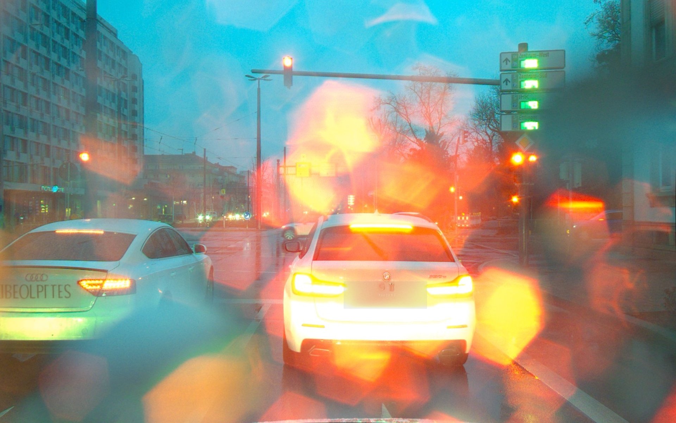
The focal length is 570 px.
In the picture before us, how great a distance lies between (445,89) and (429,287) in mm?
12779

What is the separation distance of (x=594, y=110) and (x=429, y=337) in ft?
43.2

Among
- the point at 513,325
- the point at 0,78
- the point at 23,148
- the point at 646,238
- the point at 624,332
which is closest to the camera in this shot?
the point at 513,325

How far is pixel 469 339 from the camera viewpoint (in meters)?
4.83

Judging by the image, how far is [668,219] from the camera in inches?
644

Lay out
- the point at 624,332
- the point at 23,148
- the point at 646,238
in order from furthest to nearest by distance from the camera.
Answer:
1. the point at 23,148
2. the point at 646,238
3. the point at 624,332

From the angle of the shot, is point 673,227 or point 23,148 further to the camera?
point 23,148

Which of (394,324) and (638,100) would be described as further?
(638,100)

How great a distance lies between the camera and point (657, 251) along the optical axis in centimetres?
1675

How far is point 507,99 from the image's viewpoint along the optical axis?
644 inches

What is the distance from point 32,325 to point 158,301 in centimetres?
111

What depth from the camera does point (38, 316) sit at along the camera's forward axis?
494 centimetres

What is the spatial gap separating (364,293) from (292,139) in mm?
65012

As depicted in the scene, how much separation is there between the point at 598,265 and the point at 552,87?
193 inches

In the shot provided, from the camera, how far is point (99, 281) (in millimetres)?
5069

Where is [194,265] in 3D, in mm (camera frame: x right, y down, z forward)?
(-1905, 705, 7271)

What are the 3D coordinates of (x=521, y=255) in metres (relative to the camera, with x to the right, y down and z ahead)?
(1.53, 0.38, 4.89)

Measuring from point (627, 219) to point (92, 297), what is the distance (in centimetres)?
1768

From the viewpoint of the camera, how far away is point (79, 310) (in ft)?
16.4

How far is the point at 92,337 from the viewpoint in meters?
4.96

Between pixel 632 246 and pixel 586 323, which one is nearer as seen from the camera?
pixel 586 323

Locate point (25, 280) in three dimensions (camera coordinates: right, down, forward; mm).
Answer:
(-2779, 605, 4962)

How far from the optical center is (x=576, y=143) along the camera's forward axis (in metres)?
16.1
